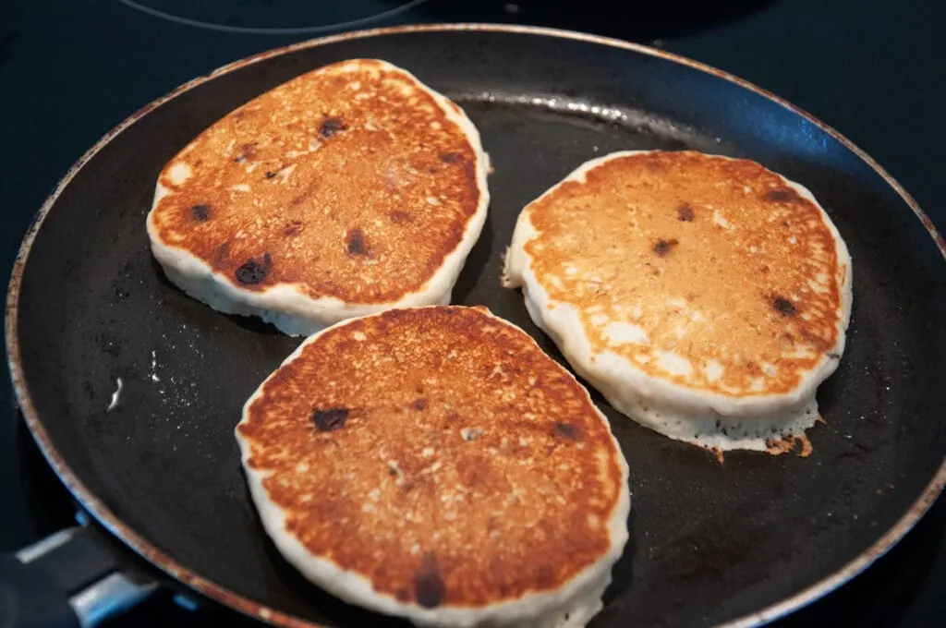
- the pancake at 688,293 width estimate: 10.0 centimetres
